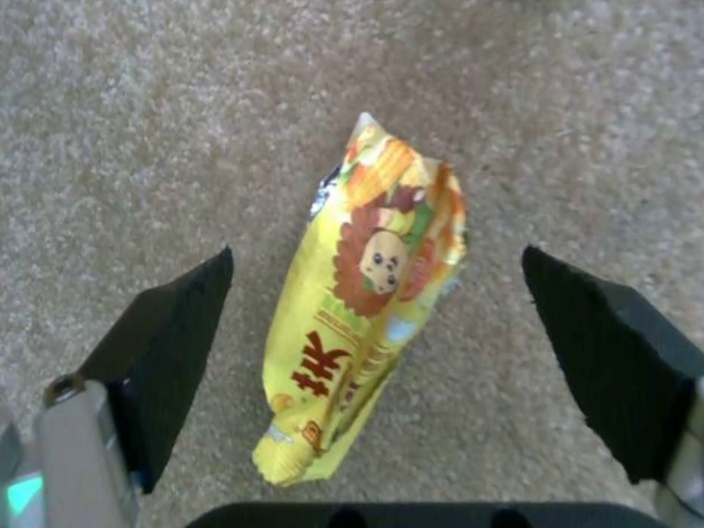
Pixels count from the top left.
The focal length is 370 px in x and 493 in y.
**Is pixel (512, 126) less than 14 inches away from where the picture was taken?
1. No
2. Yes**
2

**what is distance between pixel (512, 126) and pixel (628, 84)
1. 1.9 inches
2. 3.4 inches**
1

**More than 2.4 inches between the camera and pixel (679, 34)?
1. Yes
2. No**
1

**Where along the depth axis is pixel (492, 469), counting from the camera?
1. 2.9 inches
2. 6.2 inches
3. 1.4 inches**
2

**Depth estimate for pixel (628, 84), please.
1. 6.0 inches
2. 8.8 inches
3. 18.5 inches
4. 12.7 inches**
1

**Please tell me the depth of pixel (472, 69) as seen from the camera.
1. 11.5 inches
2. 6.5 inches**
2

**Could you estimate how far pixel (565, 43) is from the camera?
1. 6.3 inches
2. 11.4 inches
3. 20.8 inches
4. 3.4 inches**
1

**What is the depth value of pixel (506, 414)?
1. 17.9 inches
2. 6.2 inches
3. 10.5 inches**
2

